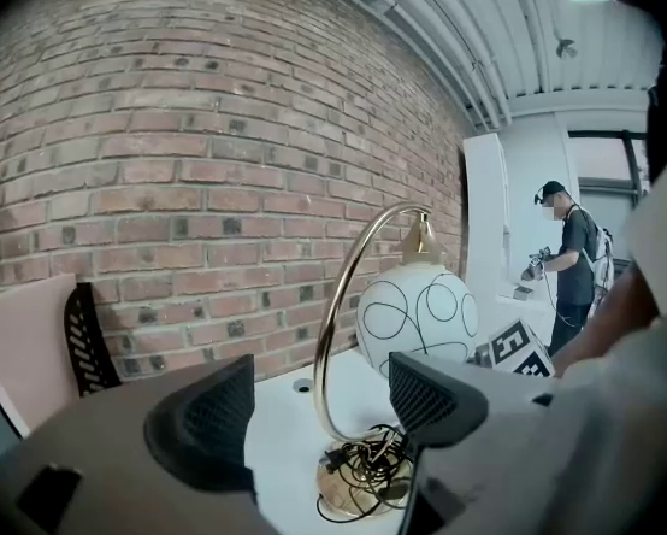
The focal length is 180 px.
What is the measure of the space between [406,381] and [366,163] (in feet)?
2.08

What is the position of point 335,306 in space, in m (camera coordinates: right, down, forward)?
(0.001, 0.024, 0.111)

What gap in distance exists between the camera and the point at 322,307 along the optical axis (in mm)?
518

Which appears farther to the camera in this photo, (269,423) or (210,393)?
(269,423)

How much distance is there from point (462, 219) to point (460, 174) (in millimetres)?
344

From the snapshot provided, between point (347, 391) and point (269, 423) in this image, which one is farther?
point (347, 391)

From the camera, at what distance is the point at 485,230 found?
40.82 inches

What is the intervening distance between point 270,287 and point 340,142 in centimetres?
46.2

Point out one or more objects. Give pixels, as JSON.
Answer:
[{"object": "person", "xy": [567, 259]}]

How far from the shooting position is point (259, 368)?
417 mm

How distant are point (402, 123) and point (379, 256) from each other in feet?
2.02

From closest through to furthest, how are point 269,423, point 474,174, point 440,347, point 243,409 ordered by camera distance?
point 243,409 < point 440,347 < point 269,423 < point 474,174

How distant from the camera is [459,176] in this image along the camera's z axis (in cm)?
112.1

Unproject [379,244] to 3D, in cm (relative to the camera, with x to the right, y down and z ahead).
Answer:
(16.6, -8.4, 63.9)

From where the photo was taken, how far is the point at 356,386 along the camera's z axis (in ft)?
1.40

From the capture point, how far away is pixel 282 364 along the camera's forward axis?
45.7 cm

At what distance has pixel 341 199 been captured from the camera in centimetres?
51.2

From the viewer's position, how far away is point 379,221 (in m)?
0.13
